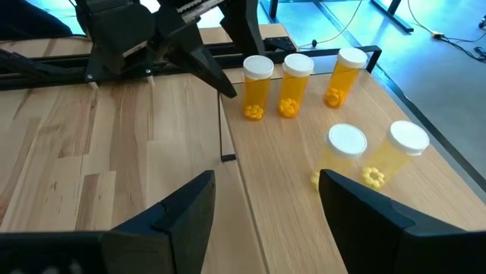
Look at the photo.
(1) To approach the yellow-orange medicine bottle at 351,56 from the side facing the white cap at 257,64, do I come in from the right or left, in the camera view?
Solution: Left.
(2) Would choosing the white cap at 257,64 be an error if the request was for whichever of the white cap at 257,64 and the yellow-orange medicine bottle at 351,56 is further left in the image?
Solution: No.
